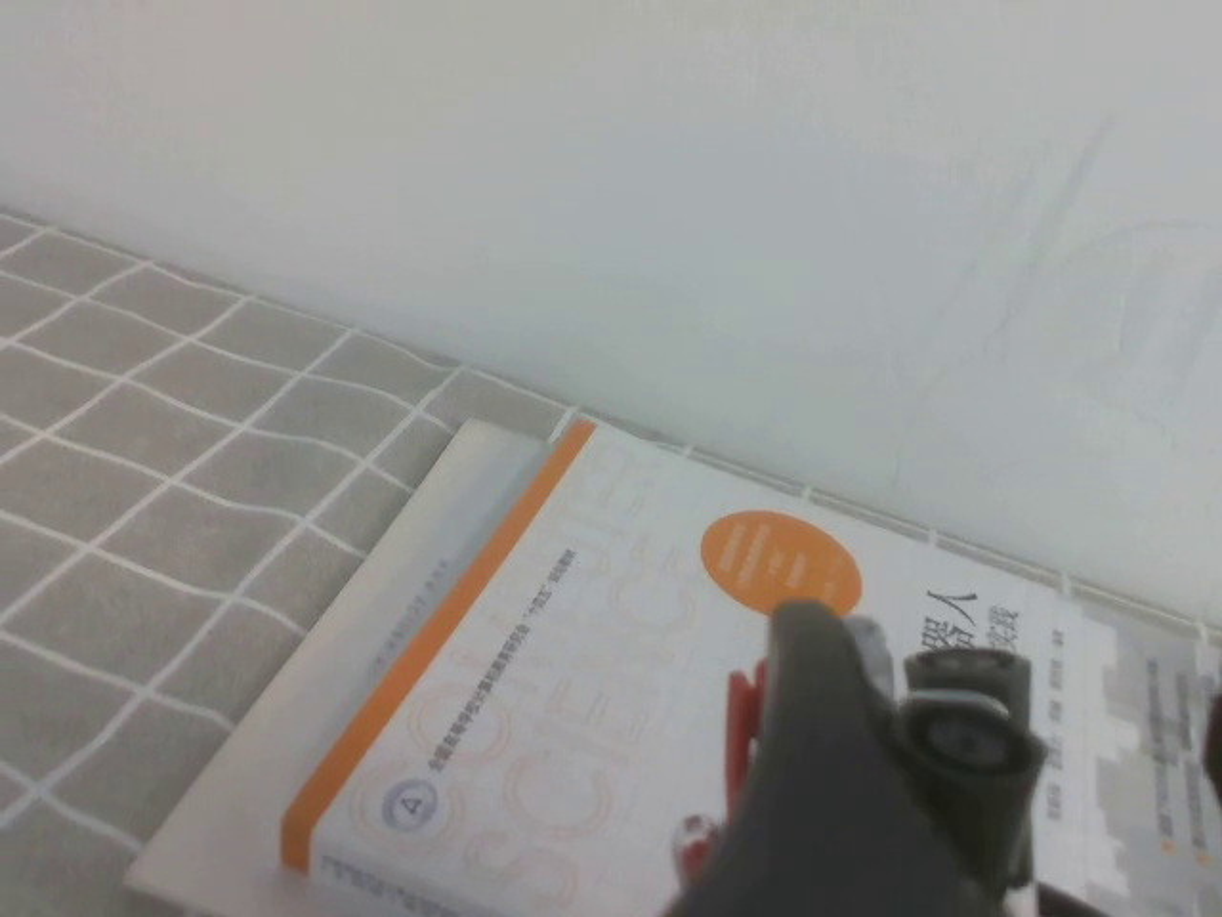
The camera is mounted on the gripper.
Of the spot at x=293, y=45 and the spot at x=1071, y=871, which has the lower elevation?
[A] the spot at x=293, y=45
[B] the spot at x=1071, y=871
[B]
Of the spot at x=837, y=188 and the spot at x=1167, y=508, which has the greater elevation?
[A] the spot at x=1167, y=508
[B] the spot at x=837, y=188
[B]
